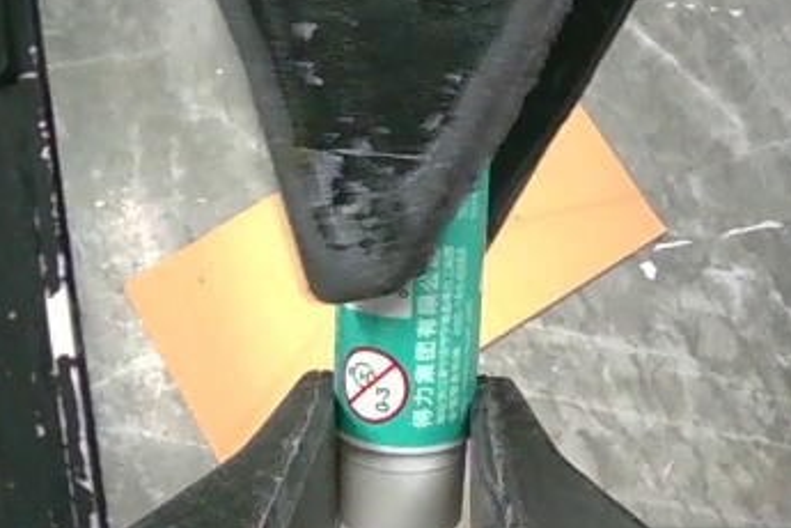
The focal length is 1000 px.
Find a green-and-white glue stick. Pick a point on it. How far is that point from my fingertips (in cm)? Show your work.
Where the fingertips would meet: pixel (415, 401), depth ≈ 14.9 cm
Green-and-white glue stick: pixel (411, 331), depth ≈ 12.5 cm
Ahead = object depth - fingertip depth = 12.5 - 14.9 = -2.4 cm
Right of the fingertips ≈ 0.0 cm
Down from the fingertips ≈ -1.2 cm
Total distance = √(ahead² + right² + down²) = √((-2.4)² + 0.0² + (-1.2)²) = 2.7 cm
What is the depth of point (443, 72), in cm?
10.8
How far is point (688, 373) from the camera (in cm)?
43.5
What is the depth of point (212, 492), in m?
0.099
